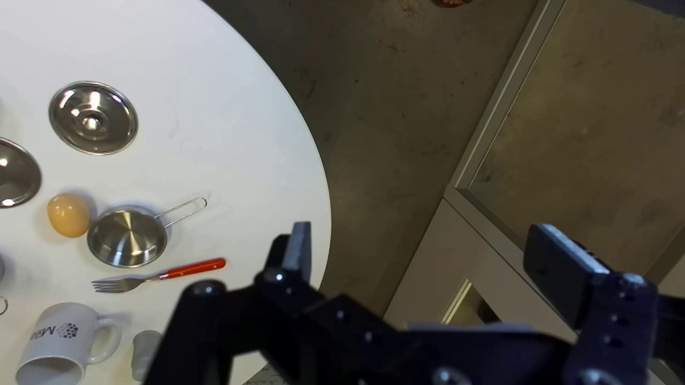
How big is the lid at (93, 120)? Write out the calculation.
Actual span ≈ 8.7 cm
Opposite edges: (93, 82), (93, 154)
Apparent span = 154 - 82 = 72 px
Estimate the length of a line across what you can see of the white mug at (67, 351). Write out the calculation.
Actual span ≈ 8.7 cm
Opposite edges: (31, 334), (92, 364)
Apparent span = √((92 - 31)² + (364 - 334)²) = 68 px
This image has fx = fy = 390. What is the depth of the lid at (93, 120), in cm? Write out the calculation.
Depth = focal length · actual span / apparent span = 390 · 8.7 / 72 = 47.1 cm
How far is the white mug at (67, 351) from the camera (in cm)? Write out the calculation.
Depth = focal length · actual span / apparent span = 390 · 8.7 / 68 = 49.9 cm
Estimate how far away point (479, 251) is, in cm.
123.0
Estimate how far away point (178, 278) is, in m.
0.60
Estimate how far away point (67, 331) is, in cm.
53.8
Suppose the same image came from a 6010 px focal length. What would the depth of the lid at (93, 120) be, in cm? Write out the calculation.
Depth = focal length · actual span / apparent span = 6010 · 8.7 / 72 = 726.2 cm
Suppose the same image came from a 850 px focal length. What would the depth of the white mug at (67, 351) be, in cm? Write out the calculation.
Depth = focal length · actual span / apparent span = 850 · 8.7 / 68 = 108.7 cm
